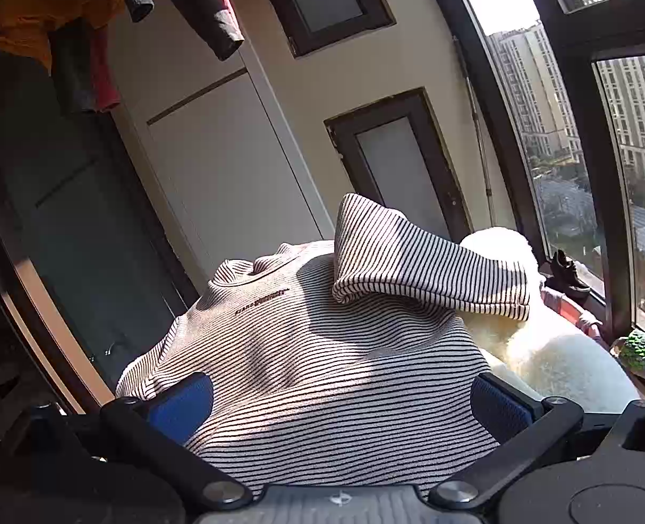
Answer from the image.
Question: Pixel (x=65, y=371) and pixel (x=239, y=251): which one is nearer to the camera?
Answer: pixel (x=65, y=371)

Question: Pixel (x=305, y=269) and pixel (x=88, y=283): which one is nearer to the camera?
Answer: pixel (x=305, y=269)

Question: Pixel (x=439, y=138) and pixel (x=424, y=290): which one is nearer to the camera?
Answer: pixel (x=424, y=290)

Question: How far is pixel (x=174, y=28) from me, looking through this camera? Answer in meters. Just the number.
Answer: 1.41

